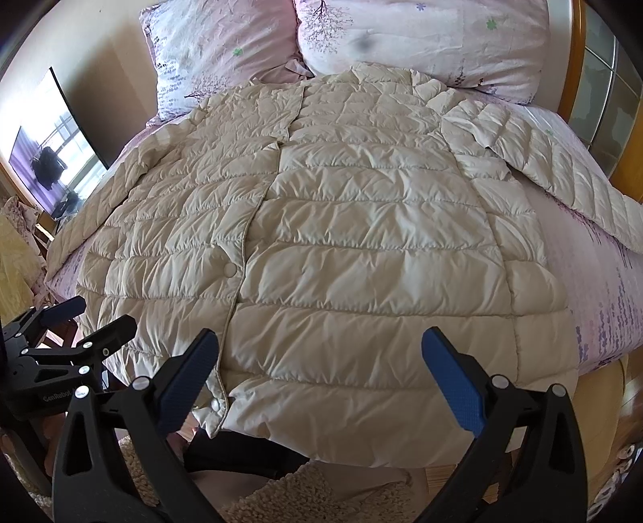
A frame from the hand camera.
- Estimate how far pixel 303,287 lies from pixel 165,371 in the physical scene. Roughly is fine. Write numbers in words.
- Eighty-nine millimetres.
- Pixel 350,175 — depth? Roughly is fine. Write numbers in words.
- One hundred eighty-eight millimetres.
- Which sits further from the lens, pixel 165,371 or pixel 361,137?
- Pixel 361,137.
